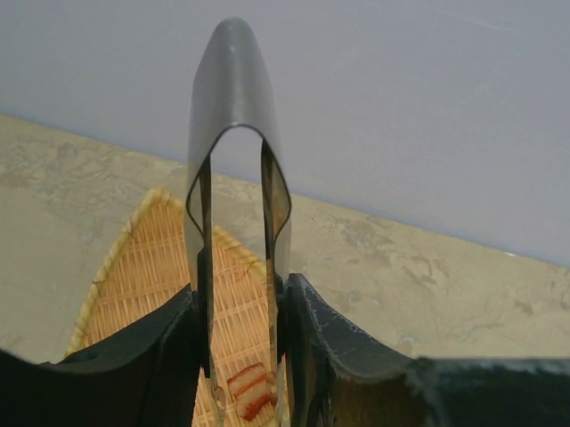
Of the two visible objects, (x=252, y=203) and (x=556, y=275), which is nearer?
(x=252, y=203)

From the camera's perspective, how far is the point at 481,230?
0.47 m

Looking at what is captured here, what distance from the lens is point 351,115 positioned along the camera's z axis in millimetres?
362

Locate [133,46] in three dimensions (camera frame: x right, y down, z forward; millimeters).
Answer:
(-136, -149, 337)

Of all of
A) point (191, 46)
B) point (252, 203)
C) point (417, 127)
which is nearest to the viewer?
point (191, 46)

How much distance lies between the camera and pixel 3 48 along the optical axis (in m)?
0.36

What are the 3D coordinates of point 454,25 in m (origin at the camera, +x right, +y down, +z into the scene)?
(0.122, -0.136, 0.280)

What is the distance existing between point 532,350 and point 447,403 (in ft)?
1.59

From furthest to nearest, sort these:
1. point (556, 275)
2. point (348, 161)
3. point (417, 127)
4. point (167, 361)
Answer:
point (556, 275) > point (348, 161) > point (417, 127) > point (167, 361)

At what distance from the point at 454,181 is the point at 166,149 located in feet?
1.04

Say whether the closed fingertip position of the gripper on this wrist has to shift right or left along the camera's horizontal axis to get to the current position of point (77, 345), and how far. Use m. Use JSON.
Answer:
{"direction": "left", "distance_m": 0.152}

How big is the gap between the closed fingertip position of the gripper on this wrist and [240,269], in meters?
0.22

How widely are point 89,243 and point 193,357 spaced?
0.31 meters

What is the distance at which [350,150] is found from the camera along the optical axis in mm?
399

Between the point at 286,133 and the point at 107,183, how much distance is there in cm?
20.2

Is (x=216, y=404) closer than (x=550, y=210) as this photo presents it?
Yes

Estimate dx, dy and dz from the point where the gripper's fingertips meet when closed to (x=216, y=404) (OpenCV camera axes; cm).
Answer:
(-4.2, 13.0, 16.0)

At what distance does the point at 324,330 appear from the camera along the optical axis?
3.58 inches

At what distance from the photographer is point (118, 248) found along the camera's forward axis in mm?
332

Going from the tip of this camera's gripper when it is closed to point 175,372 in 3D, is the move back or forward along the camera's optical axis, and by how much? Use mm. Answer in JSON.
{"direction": "back", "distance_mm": 63}

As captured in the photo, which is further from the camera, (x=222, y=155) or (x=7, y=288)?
(x=222, y=155)

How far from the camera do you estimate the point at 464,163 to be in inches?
15.30

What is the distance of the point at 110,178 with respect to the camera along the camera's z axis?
16.37 inches

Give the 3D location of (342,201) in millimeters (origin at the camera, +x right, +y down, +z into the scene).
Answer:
(68, -14, 466)

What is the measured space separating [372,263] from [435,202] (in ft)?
0.33

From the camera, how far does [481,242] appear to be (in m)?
0.49

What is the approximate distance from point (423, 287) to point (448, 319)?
0.04m
